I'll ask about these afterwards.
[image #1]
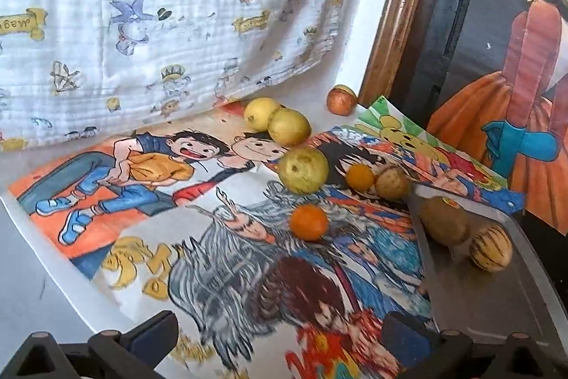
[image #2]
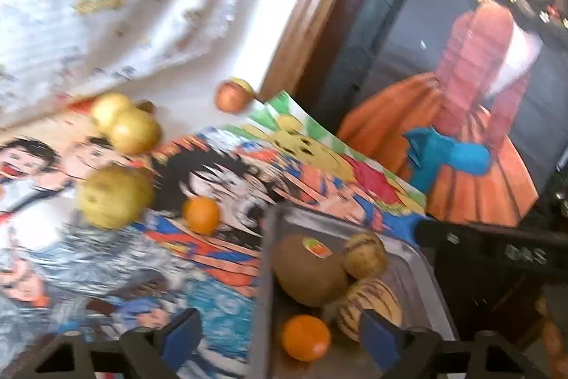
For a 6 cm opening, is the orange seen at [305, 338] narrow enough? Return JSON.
{"answer": true}
